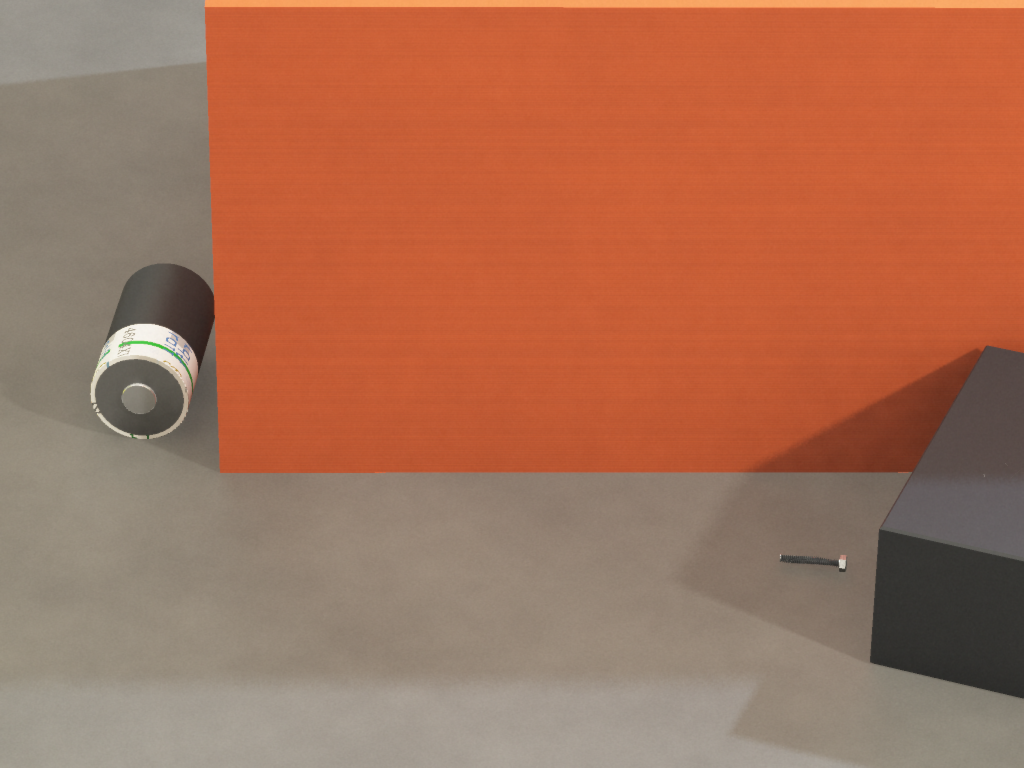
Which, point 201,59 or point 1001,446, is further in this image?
point 201,59

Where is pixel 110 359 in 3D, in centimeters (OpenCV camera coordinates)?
(-13.2, -0.8, 134.1)

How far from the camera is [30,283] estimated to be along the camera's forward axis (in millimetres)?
1442

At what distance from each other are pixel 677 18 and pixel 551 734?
22.4cm

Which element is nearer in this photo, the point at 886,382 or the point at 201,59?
the point at 886,382

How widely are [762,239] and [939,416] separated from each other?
90 mm

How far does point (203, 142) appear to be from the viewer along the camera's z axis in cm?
153.3

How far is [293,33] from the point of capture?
1.255 m

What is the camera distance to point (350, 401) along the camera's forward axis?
1.325m

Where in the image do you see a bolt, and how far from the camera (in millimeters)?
[817,561], 1293 millimeters

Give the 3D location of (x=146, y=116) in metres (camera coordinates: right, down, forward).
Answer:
(-0.139, -0.102, 1.551)

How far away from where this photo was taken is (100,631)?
4.138 ft

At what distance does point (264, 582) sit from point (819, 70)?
237 mm

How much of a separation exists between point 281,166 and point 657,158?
118mm

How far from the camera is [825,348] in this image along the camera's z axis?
4.323 feet

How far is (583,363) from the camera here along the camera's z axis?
1.319m

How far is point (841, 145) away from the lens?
1279 millimetres
